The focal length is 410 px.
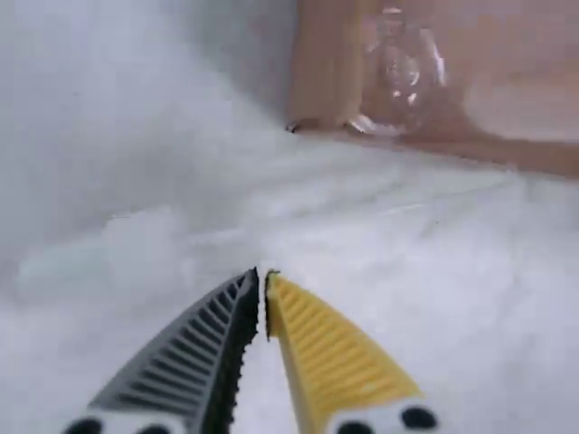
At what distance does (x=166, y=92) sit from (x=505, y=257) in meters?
0.146

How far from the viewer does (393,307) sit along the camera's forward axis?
0.159m

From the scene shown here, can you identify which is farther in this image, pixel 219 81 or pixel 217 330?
pixel 219 81

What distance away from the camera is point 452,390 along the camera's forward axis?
169 millimetres

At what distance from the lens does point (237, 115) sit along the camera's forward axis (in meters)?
0.140

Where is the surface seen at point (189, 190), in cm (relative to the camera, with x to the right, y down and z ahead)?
(-3.4, -0.9, 13.8)

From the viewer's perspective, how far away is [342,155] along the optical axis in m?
0.150

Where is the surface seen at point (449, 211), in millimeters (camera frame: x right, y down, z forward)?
(63, -3, 162)

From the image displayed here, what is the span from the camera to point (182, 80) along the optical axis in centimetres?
13.5

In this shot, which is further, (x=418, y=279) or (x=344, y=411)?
(x=418, y=279)

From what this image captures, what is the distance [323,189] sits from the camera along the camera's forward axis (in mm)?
149

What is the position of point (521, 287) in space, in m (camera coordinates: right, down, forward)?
(0.097, 0.029, 0.173)

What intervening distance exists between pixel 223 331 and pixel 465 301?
109 mm

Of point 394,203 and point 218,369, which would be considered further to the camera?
point 394,203

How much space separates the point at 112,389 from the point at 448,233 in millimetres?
130

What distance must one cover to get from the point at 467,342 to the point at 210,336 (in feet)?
0.383

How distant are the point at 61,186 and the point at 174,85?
0.158 feet

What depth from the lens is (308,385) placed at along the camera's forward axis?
8.9cm

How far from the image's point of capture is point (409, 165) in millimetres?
157

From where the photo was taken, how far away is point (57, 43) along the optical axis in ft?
0.414

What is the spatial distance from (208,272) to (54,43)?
3.40 inches
